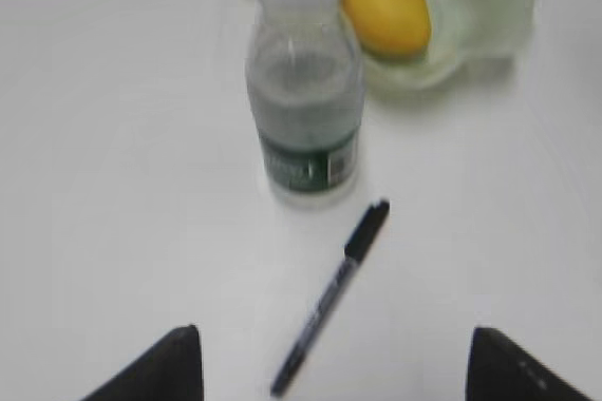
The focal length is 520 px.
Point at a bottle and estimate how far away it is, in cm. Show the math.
Position in the image: (304, 61)
Opposite edges: (249, 97), (362, 85)
Size in pixels = √((362 - 249)² + (97 - 85)²) = 114 px
Real size ≈ 5.4 cm
Distance = focal length × real size / size in pixels = 520 × 5.4 / 114 = 24.6 cm
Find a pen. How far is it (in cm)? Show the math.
Position in the image: (356, 249)
Opposite edges: (272, 396), (384, 199)
Size in pixels = √((384 - 272)² + (396 - 199)²) = 227 px
Real size ≈ 13.4 cm
Distance = focal length × real size / size in pixels = 520 × 13.4 / 227 = 30.7 cm
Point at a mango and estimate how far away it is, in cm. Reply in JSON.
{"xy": [389, 19], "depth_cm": 34.4}
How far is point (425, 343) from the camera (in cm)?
29.7
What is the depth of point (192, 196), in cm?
33.7
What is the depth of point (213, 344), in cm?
29.7
